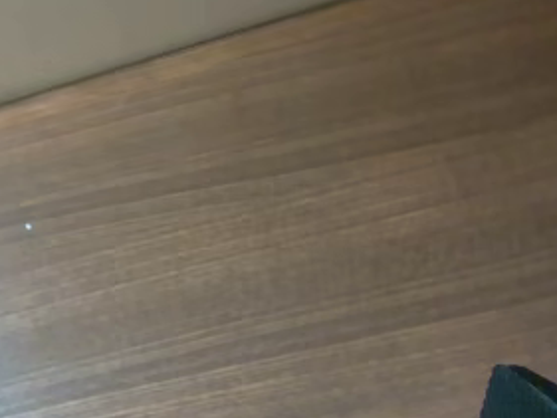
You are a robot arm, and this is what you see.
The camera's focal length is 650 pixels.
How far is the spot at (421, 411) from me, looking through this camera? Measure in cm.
42.0 centimetres
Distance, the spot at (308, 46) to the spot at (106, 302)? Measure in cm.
24.7 centimetres
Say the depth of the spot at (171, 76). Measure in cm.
49.6 centimetres
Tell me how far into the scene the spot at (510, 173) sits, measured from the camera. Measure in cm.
47.1 centimetres
